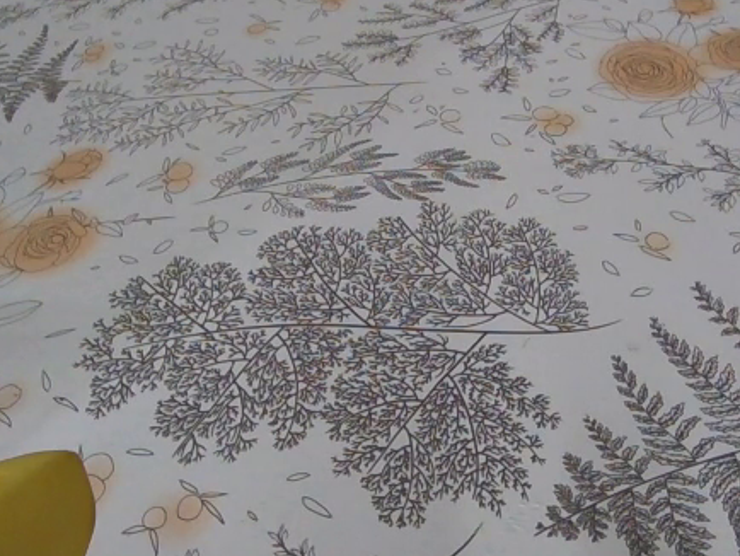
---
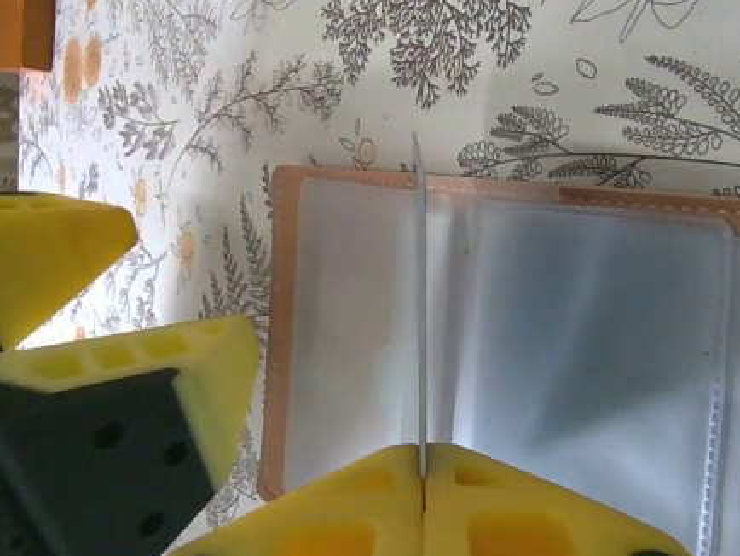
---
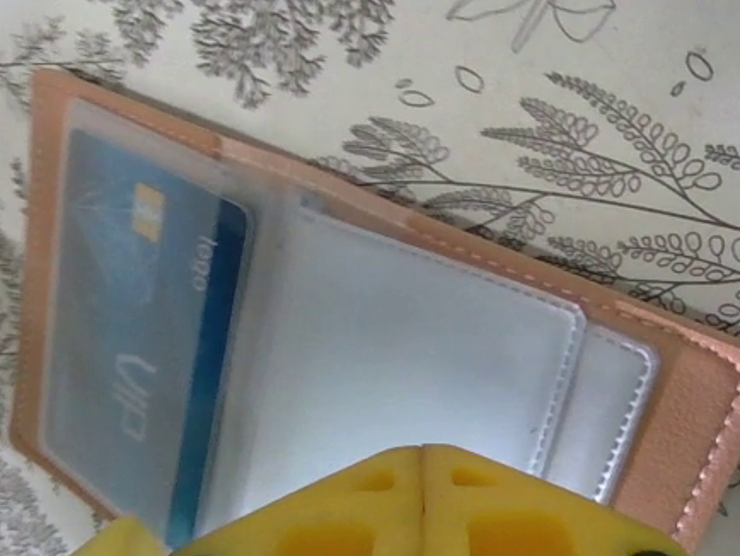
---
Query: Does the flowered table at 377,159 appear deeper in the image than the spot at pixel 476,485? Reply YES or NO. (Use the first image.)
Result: YES
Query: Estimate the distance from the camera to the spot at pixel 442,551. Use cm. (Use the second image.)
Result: 6.6 cm
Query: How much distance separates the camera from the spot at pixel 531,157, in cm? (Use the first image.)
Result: 24.0 cm
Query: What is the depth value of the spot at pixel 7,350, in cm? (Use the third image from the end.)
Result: 21.8 cm
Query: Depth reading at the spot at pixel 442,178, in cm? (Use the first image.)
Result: 24.0 cm
